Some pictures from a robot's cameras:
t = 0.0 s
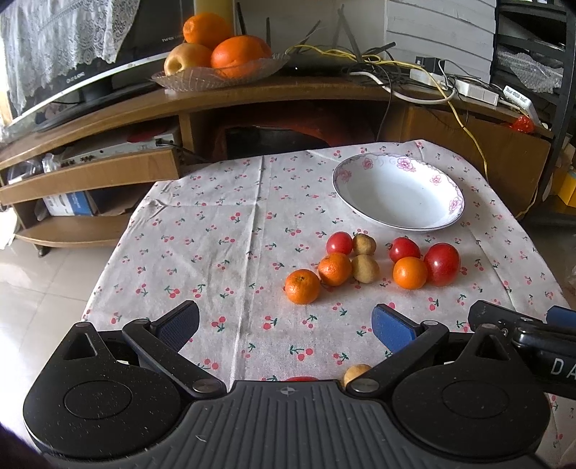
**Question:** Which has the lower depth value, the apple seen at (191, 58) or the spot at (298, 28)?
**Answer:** The apple seen at (191, 58) and the spot at (298, 28) differ in depth, and the closer of them is the apple seen at (191, 58).

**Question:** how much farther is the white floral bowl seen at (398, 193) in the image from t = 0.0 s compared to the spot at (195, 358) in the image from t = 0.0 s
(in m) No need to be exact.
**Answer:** From the camera, the white floral bowl seen at (398, 193) in the image from t = 0.0 s is more distant than the spot at (195, 358) in the image from t = 0.0 s by 0.15 m.

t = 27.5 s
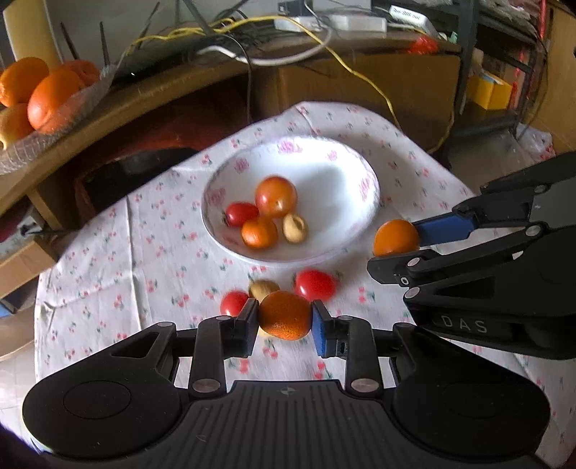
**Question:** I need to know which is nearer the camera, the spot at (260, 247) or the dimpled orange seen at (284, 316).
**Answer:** Of the two, the spot at (260, 247) and the dimpled orange seen at (284, 316), the one nearest the camera is the dimpled orange seen at (284, 316).

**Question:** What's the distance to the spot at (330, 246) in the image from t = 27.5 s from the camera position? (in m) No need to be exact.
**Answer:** Seen from the camera, the spot at (330, 246) in the image from t = 27.5 s lies at a depth of 0.24 m.

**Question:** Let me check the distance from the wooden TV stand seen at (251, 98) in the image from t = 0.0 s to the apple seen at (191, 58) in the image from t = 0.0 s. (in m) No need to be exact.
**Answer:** The distance separating the wooden TV stand seen at (251, 98) in the image from t = 0.0 s and the apple seen at (191, 58) in the image from t = 0.0 s is roughly 0.12 m.

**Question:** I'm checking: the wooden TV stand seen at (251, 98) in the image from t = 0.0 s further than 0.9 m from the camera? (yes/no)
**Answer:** no

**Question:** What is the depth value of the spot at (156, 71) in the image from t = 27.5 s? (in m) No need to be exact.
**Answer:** Looking through the camera, the spot at (156, 71) in the image from t = 27.5 s is about 0.31 m away.

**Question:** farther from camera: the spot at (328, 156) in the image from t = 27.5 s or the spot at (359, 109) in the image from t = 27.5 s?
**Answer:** Of the pair the spot at (328, 156) in the image from t = 27.5 s and the spot at (359, 109) in the image from t = 27.5 s, the one farther out is the spot at (359, 109) in the image from t = 27.5 s.

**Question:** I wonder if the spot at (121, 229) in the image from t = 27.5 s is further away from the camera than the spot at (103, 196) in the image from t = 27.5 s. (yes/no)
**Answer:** no

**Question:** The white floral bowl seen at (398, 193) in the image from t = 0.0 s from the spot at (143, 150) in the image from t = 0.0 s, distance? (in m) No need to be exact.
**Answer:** From the white floral bowl seen at (398, 193) in the image from t = 0.0 s to the spot at (143, 150) in the image from t = 0.0 s it is 0.43 m.

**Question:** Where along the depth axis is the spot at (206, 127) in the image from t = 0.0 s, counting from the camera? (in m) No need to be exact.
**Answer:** The z-distance from the camera to the spot at (206, 127) in the image from t = 0.0 s is 0.46 m.

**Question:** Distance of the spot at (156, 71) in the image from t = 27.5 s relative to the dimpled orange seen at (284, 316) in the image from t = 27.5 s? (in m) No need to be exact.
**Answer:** A string stretched from the dimpled orange seen at (284, 316) in the image from t = 27.5 s to the spot at (156, 71) in the image from t = 27.5 s would measure 0.40 m.

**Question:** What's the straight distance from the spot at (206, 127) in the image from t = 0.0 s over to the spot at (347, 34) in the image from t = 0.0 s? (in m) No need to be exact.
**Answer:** The estimated distance from the spot at (347, 34) in the image from t = 0.0 s to the spot at (206, 127) in the image from t = 0.0 s is 0.39 m.

